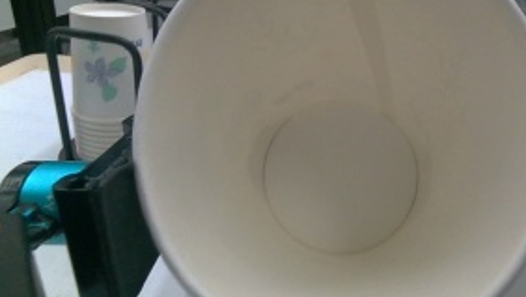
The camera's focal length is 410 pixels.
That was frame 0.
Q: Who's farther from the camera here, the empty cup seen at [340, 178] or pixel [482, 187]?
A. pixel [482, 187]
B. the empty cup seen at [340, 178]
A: B.
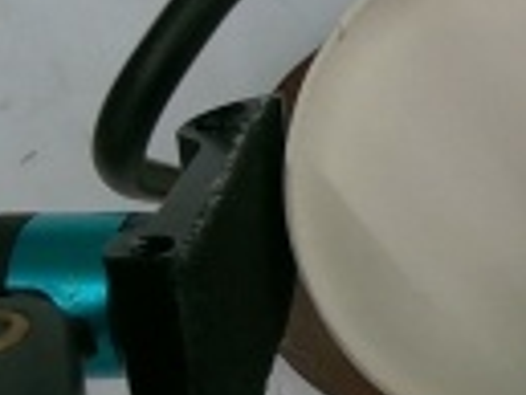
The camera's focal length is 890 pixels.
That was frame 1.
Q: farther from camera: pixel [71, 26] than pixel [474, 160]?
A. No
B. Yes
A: B.
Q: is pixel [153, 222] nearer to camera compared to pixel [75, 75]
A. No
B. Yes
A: B.
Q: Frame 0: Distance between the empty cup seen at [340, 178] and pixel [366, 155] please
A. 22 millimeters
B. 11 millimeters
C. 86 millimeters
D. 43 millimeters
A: B.
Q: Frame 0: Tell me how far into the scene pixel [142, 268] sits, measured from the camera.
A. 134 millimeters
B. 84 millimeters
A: B.
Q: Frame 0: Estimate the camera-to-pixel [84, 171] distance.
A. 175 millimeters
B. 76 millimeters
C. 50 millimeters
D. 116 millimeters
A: B.
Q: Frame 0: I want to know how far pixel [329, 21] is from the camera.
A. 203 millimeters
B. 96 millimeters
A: B.
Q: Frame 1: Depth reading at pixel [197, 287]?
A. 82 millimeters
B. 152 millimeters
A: A.
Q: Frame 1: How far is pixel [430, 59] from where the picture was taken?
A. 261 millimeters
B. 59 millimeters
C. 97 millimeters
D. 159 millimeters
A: C.
